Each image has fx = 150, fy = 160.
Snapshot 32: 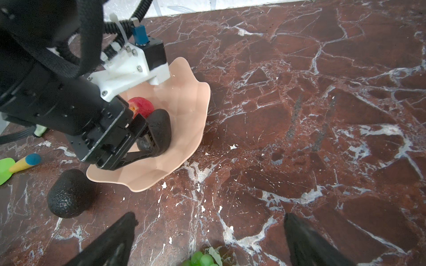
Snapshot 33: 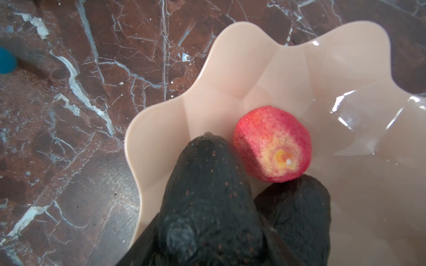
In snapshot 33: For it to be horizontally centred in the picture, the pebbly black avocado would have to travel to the left.
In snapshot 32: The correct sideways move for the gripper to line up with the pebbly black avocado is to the left.
